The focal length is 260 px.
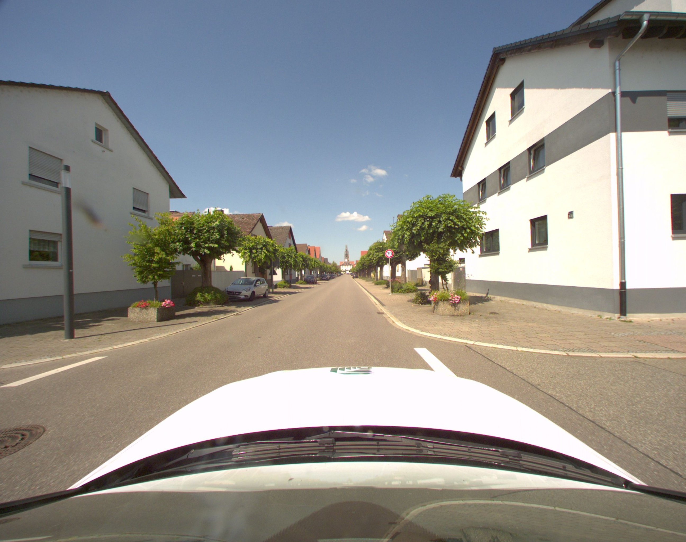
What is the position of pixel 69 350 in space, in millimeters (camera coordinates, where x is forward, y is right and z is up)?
(6007, -6507, -1873)

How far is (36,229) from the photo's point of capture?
29.3 ft

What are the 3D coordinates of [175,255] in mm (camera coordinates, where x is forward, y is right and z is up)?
(10202, -6860, 560)

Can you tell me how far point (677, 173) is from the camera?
710cm

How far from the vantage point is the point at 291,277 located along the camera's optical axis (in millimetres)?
47846

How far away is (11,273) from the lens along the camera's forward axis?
825 cm

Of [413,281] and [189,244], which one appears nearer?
[189,244]

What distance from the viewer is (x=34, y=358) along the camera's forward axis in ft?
18.0

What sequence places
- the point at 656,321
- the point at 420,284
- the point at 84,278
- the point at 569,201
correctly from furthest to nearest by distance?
the point at 420,284 > the point at 84,278 > the point at 569,201 > the point at 656,321

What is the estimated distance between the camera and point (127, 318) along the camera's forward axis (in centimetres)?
1026

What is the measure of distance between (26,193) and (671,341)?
18.2 meters

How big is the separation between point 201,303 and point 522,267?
14931 millimetres

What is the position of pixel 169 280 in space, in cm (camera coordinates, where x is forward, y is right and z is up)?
(998, -692, -41)

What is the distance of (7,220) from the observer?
26.8ft

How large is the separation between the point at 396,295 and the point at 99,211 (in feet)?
53.7

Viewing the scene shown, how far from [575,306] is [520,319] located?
2289mm

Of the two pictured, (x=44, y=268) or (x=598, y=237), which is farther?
(x=44, y=268)

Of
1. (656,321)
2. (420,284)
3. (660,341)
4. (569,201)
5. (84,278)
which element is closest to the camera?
(660,341)

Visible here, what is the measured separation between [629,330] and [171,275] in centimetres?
1383

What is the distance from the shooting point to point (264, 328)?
7.87 m

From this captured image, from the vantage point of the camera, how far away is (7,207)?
323 inches

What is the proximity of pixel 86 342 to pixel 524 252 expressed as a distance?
14963mm
